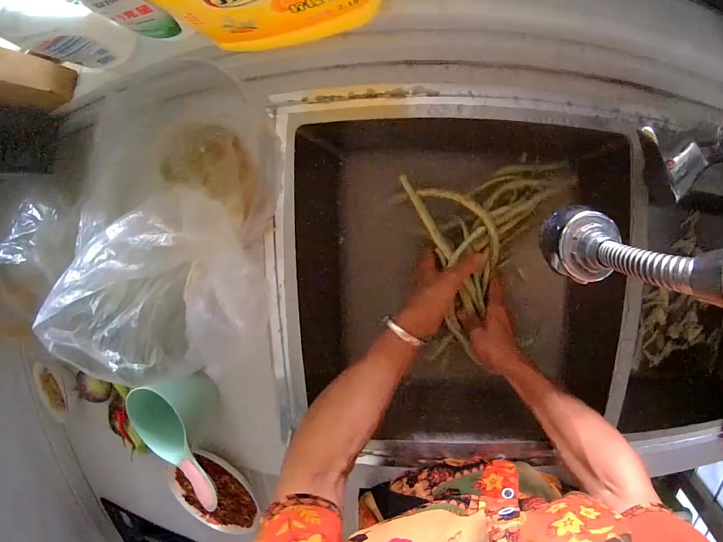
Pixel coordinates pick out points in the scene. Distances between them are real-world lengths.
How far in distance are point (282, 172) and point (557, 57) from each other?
30.9 cm

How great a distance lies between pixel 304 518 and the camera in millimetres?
238

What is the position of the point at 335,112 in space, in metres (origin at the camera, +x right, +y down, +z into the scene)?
(-0.030, -0.167, 0.371)

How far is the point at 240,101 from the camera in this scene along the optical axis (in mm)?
378

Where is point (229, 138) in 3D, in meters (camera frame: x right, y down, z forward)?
(-0.147, -0.145, 0.378)

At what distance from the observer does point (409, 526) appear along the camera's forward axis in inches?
8.74

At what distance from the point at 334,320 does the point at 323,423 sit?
22.3 cm

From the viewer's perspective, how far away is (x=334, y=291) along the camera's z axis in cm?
54.2

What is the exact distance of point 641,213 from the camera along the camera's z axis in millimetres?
315

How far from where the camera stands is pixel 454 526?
0.740 ft

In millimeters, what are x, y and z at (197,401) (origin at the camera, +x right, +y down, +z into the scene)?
(-230, 175, 461)

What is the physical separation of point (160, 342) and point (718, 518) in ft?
5.873

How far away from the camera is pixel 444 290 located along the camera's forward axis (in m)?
0.421

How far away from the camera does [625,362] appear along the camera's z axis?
34.0cm

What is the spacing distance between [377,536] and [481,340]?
0.280 meters

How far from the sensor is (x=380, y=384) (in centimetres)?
37.1
